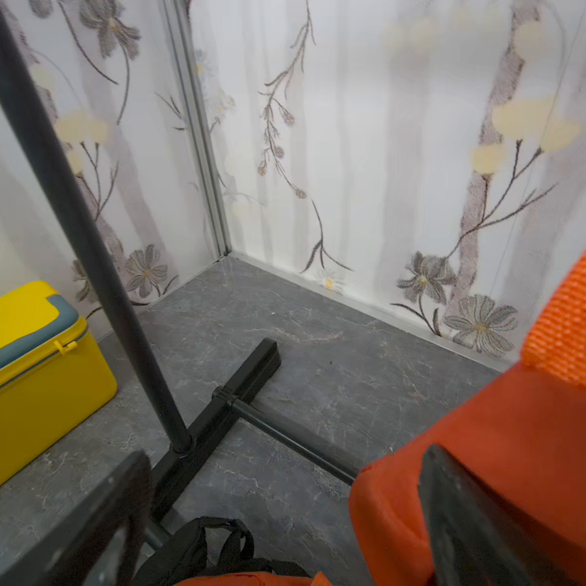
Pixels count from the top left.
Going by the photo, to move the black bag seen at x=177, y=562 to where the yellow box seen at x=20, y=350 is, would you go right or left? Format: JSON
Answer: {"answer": "left"}
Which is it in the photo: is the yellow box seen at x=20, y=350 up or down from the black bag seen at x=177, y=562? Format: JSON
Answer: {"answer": "up"}
